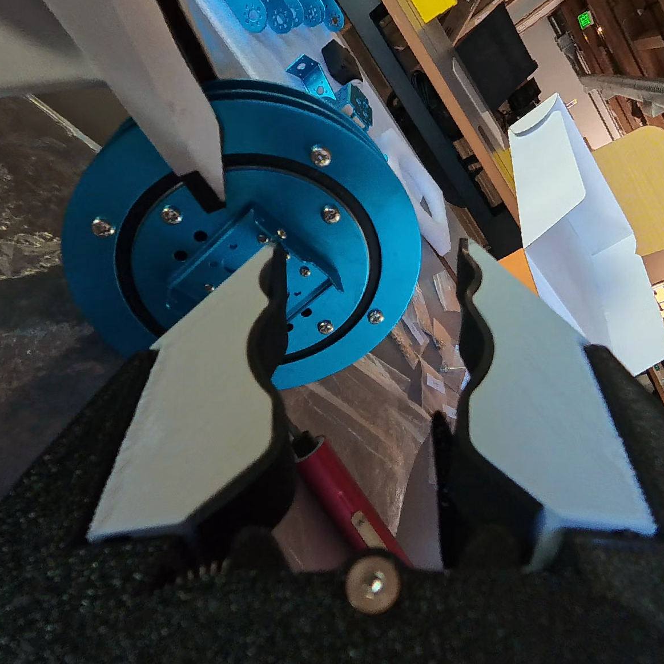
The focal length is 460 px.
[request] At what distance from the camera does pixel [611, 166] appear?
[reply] Its depth is about 1.109 m.
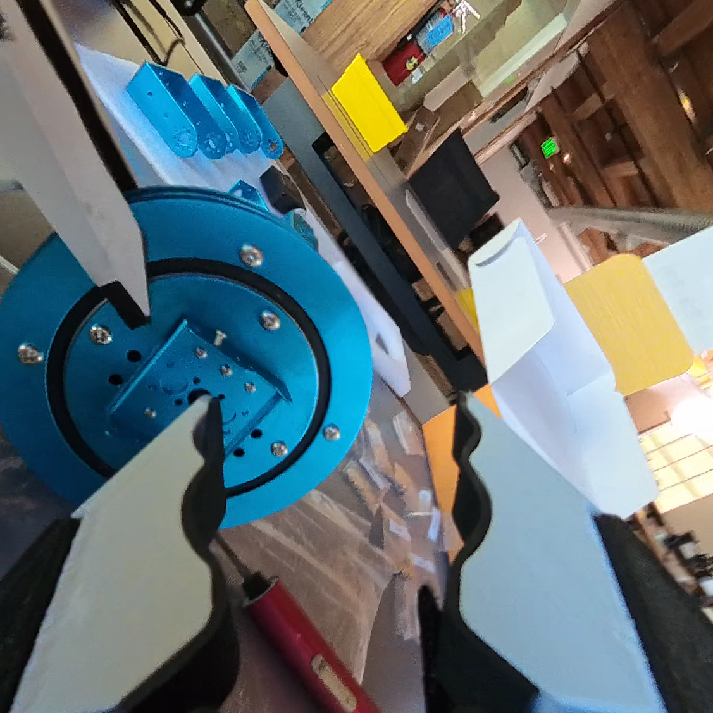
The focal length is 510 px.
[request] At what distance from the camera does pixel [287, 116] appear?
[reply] Its depth is about 1.322 m.
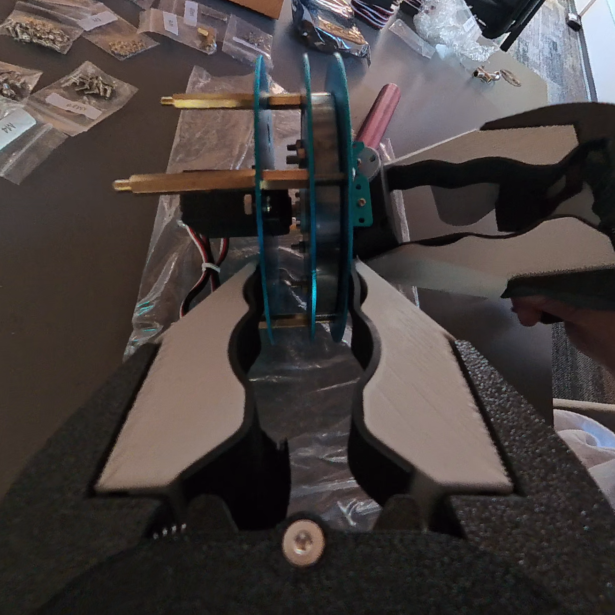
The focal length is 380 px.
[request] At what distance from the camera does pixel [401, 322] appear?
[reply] Its depth is about 0.100 m.
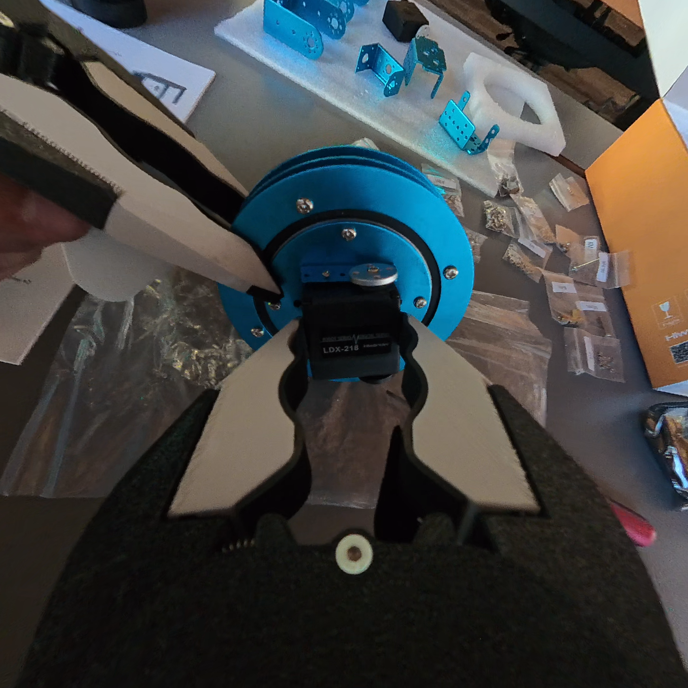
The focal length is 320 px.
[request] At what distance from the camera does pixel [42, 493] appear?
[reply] Its depth is about 0.157 m.
